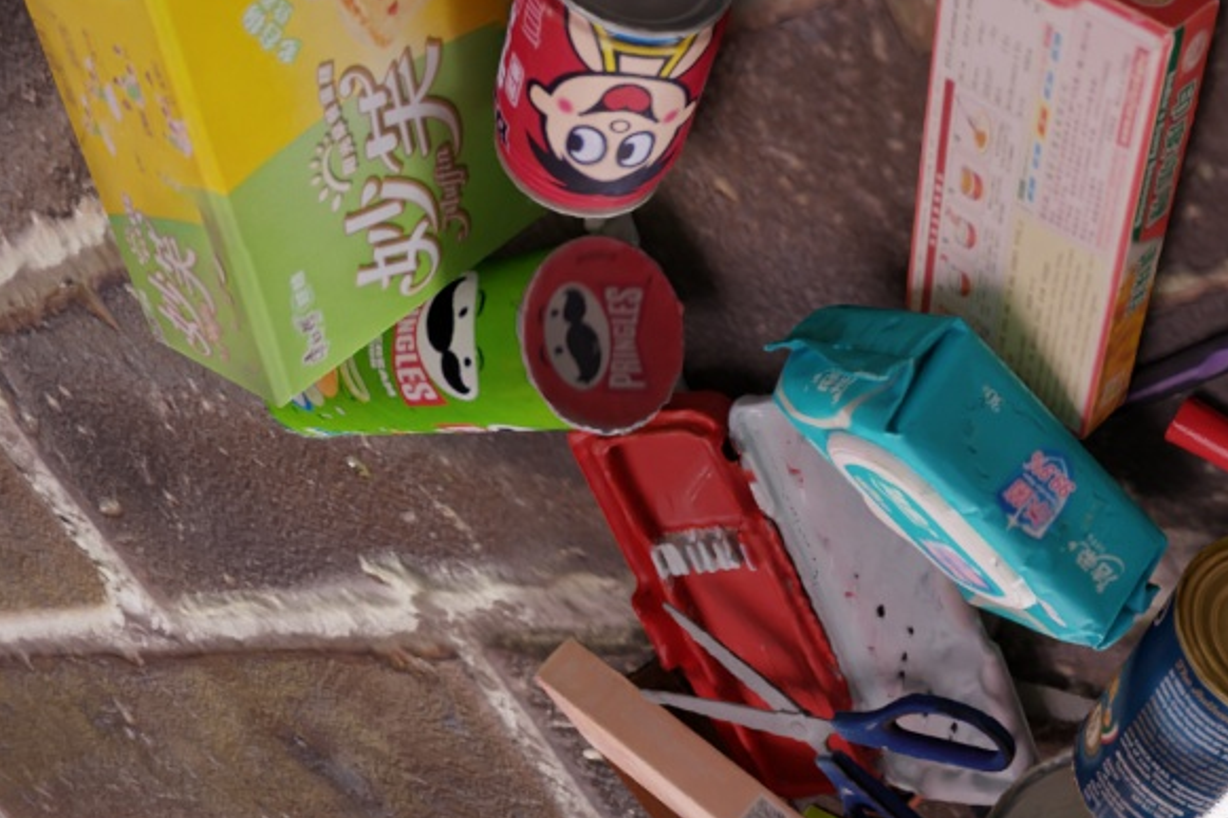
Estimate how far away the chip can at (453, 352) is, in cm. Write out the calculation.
Opposite edges: (272, 407), (671, 402)
Physical size across the line of sight ≈ 16.1 cm
Apparent size = √((671 - 272)² + (407 - 402)²) = 399 px
Focal length ≈ 1940 px
Depth = focal length · physical size / apparent size = 1940 · 16.1 / 399 = 78.3 cm
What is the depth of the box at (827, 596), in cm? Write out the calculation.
Opposite edges: (661, 409), (991, 805)
Physical size across the line of sight ≈ 20.7 cm
Apparent size = √((991 - 661)² + (805 - 409)²) = 515 px
Depth = focal length · physical size / apparent size = 1940 · 20.7 / 515 = 78.0 cm
